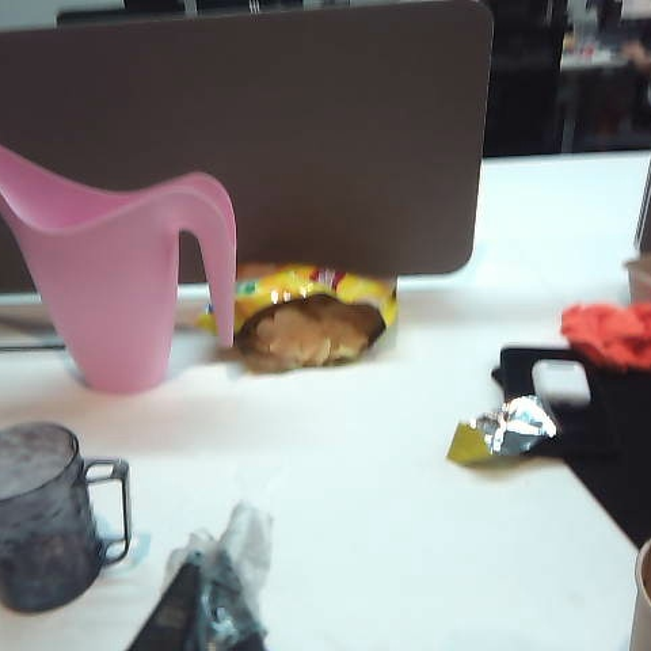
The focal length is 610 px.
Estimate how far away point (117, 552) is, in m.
0.437
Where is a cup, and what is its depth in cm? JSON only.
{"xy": [29, 514], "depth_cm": 36.1}
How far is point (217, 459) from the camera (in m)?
0.525
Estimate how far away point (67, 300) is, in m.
0.571
